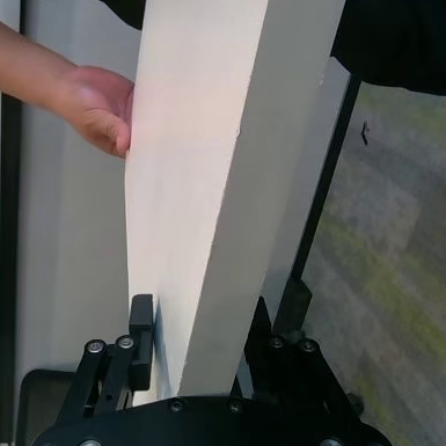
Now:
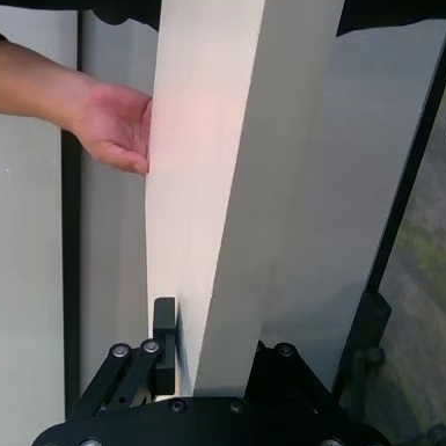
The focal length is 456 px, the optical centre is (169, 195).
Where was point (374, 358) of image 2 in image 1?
[297, 340]
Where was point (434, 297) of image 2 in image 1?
[348, 279]
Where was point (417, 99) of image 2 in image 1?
[334, 100]
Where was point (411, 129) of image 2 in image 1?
[330, 128]
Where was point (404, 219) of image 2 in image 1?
[324, 211]
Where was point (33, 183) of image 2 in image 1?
out of view
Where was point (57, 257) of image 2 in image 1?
out of view
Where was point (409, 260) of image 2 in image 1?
[327, 247]
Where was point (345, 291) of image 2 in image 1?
[272, 279]
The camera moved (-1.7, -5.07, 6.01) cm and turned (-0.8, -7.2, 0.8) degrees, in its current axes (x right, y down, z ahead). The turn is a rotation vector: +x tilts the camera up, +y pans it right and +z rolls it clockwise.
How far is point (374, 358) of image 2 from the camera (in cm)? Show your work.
Same point in image 1: (297, 340)
Lens distortion: small
Corrected for the turn = (297, 340) rotated by (0.8, 7.2, -0.8) degrees = (363, 337)
Parallax in y = 337 - 358 = -21 px
Pixels from centre = 337 - 195 = 142 px
Depth = (focal length * move down - pixels from centre * move ahead) / parallax = (456 * (-5.07) - 142 * 6.01) / (-21) = (-2311.92 - 853.42) / (-21) = -3165.34 / (-21) = 150.7 cm
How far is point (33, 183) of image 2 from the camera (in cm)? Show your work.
Same point in image 1: out of view, so can't triangulate
Depth by eye ~ 129.3 cm
